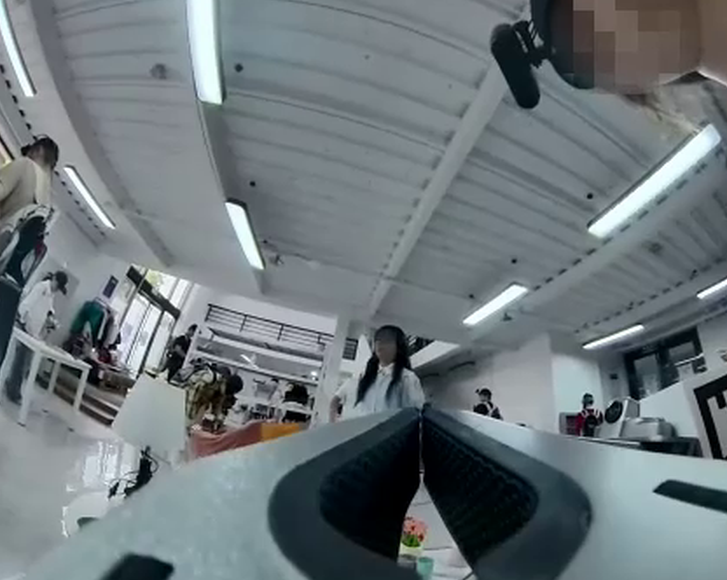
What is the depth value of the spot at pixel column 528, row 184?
It's roughly 1842 mm from the lens.
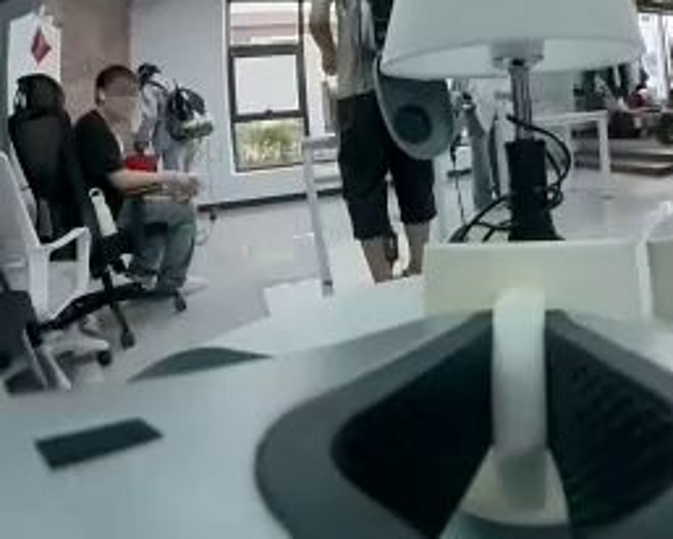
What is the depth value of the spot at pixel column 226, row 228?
It's roughly 4411 mm from the lens.
